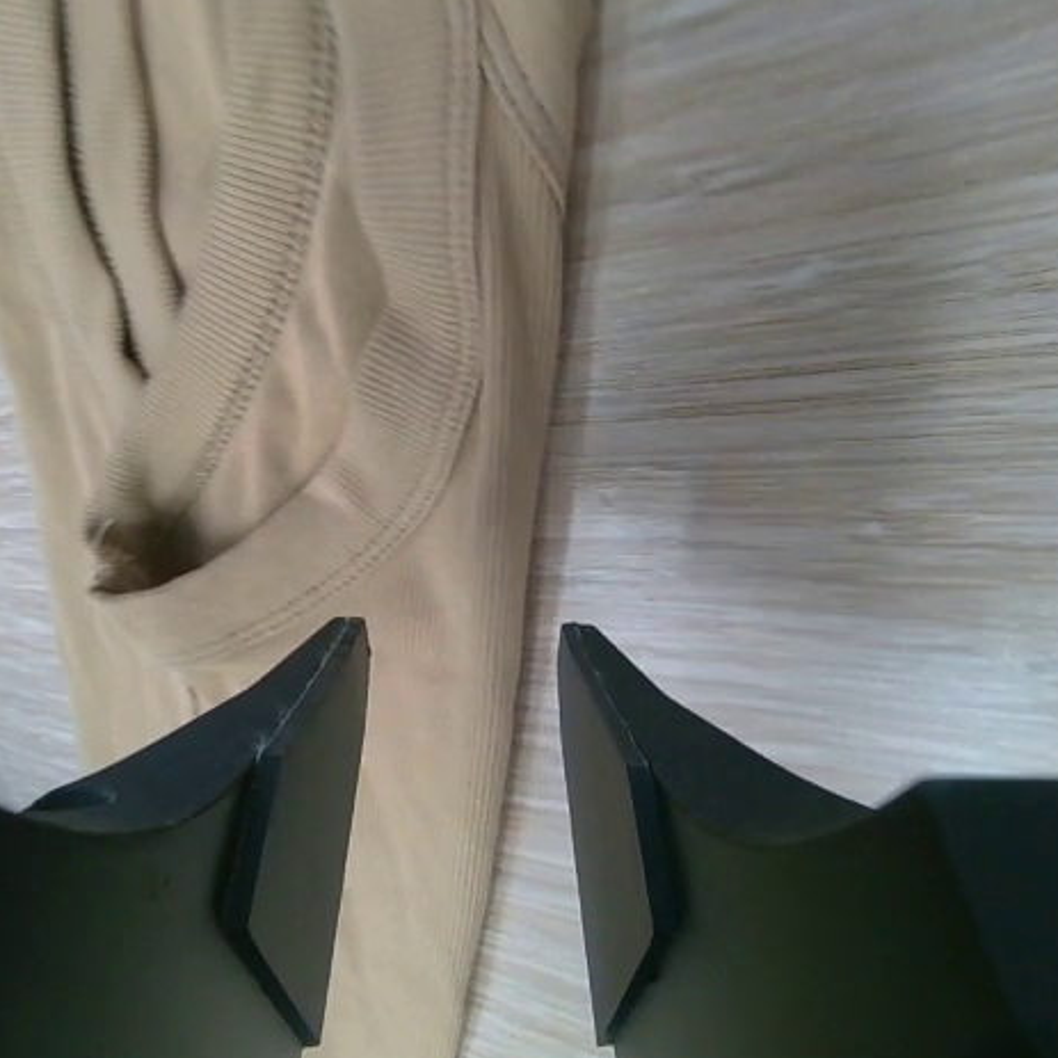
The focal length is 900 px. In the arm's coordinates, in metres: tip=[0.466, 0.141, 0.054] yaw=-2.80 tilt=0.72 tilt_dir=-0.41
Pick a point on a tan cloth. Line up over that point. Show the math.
Tan cloth: pixel (266, 204)
Where the gripper would land: (557, 556)
Offset right in the image ≈ -0.065 m
Offset up in the image ≈ 0.064 m
Image right, in the arm's axes = (cos(yaw), sin(yaw)) = (cos(-2.80), sin(-2.80)) = (-0.942, -0.335)
Image up, in the arm's axes = (-sin(yaw), cos(yaw)) = (0.335, -0.942)
Move = offset right · image right + offset up · image up = -0.065 · (-0.942, -0.335) + 0.064 · (0.335, -0.942) = (0.083, -0.039) m
Goal = tip + move = (0.466, 0.141) + (0.083, -0.039) = (0.549, 0.102) m
Length of the move = √(0.083² + (-0.039)²) = 0.092 m
Lined up already (within 0.02 m)? 0.092 ≥ 0.02, so no
